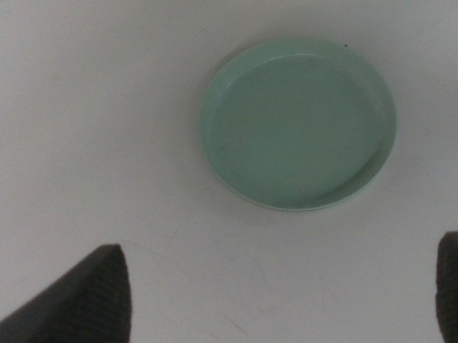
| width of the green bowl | 192 mm. |
